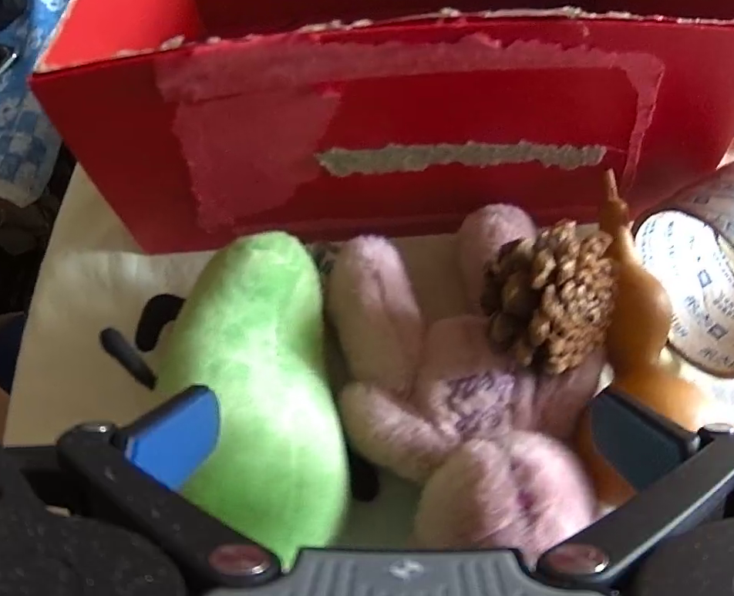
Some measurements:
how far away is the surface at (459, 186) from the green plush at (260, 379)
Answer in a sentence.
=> They're about 11.7 cm apart.
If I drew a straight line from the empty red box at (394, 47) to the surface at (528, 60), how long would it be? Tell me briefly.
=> Somewhere around 4.6 cm.
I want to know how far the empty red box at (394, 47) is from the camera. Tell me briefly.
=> 17.0 cm or so.
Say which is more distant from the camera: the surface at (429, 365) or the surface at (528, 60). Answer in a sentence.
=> The surface at (429, 365) is farther.
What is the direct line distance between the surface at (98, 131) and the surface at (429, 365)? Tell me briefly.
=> Close to 15.4 cm.
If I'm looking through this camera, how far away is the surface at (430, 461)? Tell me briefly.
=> Roughly 19.1 cm from the viewpoint.
